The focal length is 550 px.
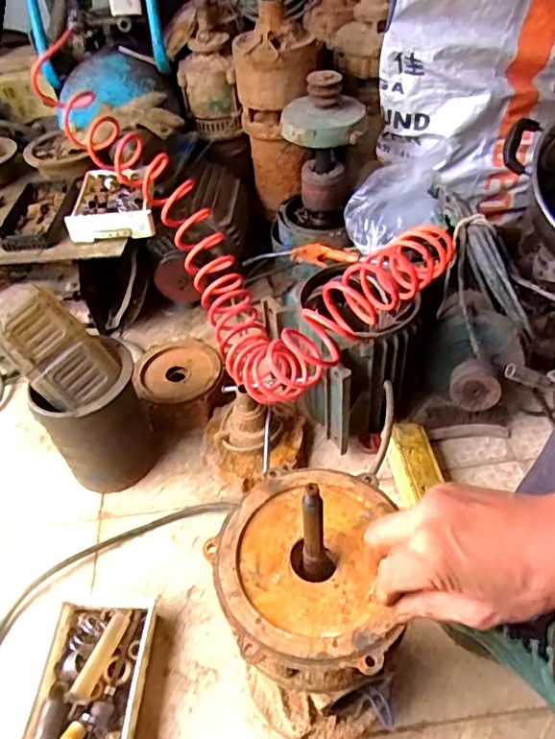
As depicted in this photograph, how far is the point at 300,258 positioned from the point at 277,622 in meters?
0.644

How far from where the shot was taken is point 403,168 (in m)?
0.931

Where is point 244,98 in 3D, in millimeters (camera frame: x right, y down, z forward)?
(-61, -502, 1020)

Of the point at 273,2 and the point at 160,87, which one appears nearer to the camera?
the point at 273,2

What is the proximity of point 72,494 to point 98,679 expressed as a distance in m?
0.264

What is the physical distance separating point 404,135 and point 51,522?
0.872 meters

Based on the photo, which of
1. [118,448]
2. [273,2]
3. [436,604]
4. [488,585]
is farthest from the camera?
[273,2]

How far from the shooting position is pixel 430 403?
849 mm

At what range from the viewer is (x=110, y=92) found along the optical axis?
108.7 centimetres

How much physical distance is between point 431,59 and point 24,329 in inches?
28.98

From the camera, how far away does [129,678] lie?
612mm

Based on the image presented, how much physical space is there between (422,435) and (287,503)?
39.3 centimetres

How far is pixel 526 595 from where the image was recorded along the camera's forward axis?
11.72 inches

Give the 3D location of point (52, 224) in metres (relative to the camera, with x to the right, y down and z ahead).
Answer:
(-0.376, -0.243, 0.920)

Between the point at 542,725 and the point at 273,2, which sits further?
the point at 273,2

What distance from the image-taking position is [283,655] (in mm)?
358

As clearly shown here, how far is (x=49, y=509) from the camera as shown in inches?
30.55

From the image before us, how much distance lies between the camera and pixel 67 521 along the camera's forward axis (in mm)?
757

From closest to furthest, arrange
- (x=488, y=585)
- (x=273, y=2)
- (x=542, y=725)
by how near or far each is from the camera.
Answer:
(x=488, y=585)
(x=542, y=725)
(x=273, y=2)

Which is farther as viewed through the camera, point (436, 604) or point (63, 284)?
point (63, 284)

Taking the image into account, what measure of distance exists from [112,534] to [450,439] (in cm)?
49.8

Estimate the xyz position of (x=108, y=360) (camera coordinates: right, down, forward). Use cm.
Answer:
(-21.9, -1.2, 71.6)

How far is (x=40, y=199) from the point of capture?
960 millimetres
